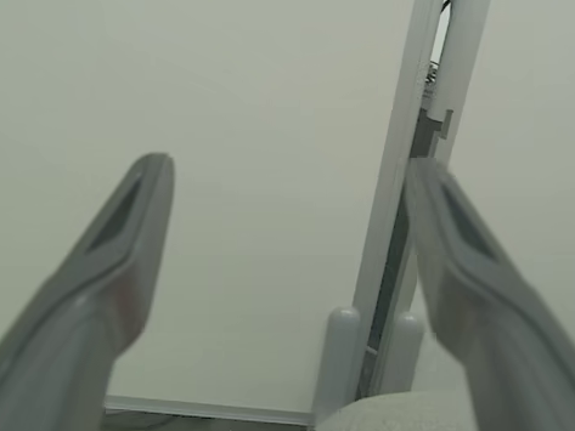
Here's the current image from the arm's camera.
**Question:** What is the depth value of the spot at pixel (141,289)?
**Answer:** 3.5 in

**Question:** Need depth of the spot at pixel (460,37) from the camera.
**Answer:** 24.3 in

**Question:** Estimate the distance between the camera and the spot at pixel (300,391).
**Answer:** 31.6 in

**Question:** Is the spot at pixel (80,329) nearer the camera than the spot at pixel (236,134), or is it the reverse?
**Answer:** the spot at pixel (80,329)

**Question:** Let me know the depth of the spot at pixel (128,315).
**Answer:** 3.5 in

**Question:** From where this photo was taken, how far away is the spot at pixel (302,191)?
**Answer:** 26.9 in

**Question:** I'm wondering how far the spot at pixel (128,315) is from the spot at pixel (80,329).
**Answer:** 0.5 in

